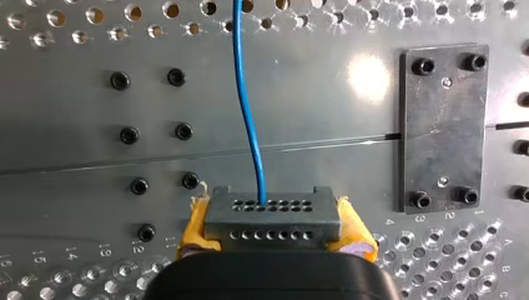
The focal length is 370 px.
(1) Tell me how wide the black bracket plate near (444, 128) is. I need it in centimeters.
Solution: 5cm
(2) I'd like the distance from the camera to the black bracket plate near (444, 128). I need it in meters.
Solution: 0.23m
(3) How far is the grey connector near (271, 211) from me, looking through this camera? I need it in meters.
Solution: 0.11m
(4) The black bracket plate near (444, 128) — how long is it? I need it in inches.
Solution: 4in
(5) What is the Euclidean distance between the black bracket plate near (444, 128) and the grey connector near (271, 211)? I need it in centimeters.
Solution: 16cm
